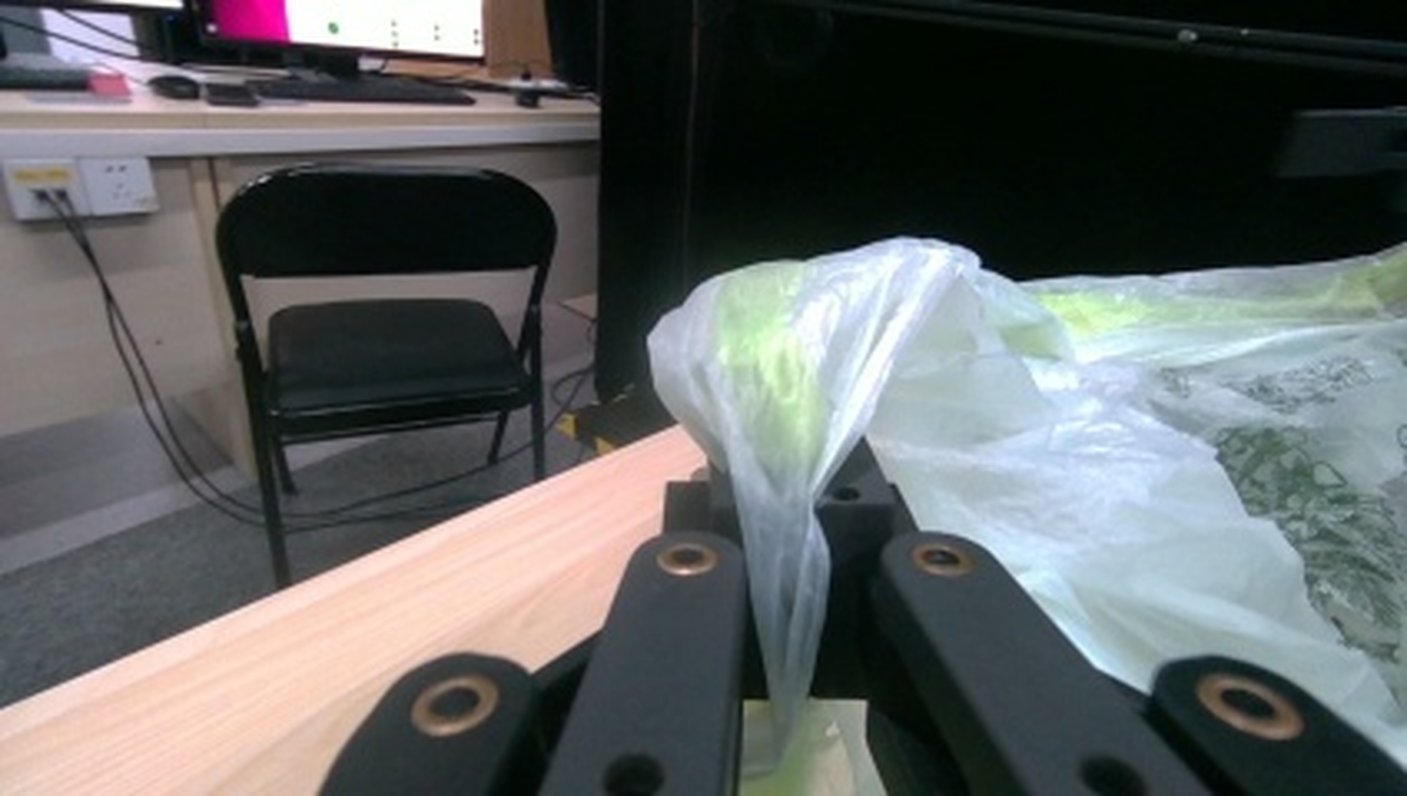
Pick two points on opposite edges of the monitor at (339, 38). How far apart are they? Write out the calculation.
Actual span ~ 60.6 cm
Opposite edges: (204, 38), (482, 38)
Apparent span = 482 - 204 = 278 px
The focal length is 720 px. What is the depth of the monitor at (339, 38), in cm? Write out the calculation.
Distance = focal length * actual span / apparent span = 720 * 60.6 / 278 = 156.9 cm
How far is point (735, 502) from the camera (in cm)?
8.9
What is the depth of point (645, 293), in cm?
170.7
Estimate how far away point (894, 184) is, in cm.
141.6
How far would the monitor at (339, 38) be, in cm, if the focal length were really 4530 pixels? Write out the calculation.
Distance = focal length * actual span / apparent span = 4530 * 60.6 / 278 = 987.5 cm
